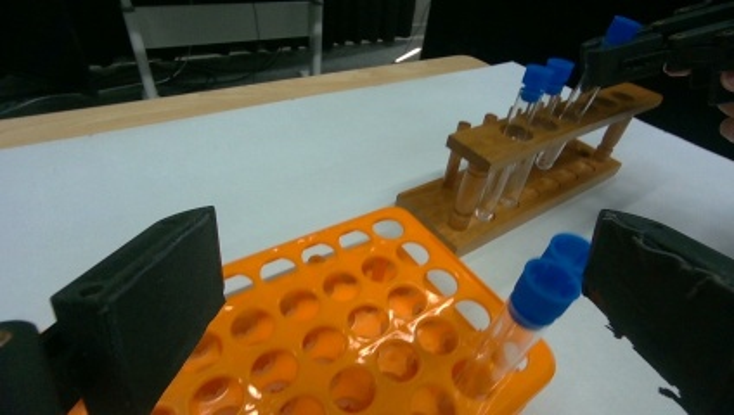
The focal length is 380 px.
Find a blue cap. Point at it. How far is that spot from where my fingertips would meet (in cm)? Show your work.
Where the fingertips would meet: pixel (399, 233), depth ≈ 11.4 cm
Blue cap: pixel (546, 291), depth ≈ 10.8 cm
Ahead = object depth - fingertip depth = 10.8 - 11.4 = -0.6 cm
Right of the fingertips ≈ 4.2 cm
Down from the fingertips ≈ 1.7 cm
Distance = √(ahead² + right² + down²) = √((-0.6)² + 4.2² + 1.7²) = 4.6 cm
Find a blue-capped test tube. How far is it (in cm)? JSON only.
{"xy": [622, 30], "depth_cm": 23.5}
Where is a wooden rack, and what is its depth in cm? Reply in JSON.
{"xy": [442, 203], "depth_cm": 29.3}
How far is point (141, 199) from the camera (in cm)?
28.2
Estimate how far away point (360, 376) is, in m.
0.152
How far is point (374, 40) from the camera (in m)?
2.598
